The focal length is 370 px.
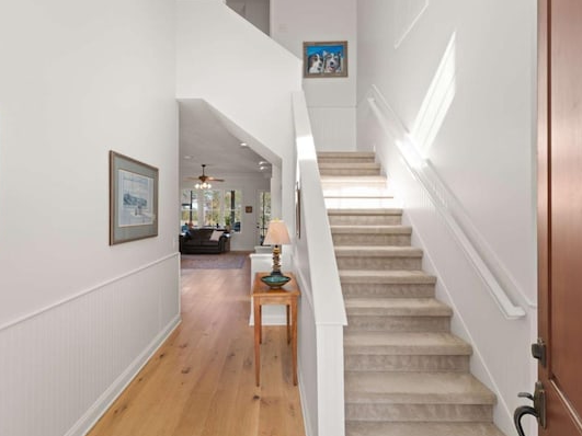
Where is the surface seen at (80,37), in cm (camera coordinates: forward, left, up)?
(217, 130, 112)

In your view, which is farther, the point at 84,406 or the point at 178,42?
the point at 178,42

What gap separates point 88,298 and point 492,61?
9.25 ft

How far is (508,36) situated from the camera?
2.01 m

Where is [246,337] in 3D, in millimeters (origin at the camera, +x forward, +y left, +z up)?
(3991, 497, -1309)

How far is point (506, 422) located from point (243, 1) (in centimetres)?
791

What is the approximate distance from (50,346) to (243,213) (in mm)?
10465

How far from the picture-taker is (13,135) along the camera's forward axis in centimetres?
164

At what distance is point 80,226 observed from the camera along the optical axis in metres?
2.21

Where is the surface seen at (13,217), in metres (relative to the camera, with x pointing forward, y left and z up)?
(1.64, 1.30, 0.00)

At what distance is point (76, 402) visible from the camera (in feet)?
7.02

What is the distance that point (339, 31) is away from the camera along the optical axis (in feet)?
19.4

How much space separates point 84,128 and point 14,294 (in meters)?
1.10

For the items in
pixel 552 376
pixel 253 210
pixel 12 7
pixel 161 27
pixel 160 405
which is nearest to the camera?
pixel 552 376

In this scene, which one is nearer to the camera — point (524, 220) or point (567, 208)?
point (567, 208)

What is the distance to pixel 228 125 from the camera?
464 centimetres

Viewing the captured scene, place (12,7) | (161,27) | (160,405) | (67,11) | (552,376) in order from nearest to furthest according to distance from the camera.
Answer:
(552,376) < (12,7) < (67,11) < (160,405) < (161,27)

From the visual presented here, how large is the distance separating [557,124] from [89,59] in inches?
99.5

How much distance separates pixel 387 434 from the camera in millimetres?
2080

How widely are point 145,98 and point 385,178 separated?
2.64 meters

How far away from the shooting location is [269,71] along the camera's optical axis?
14.4 feet

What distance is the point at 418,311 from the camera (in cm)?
266
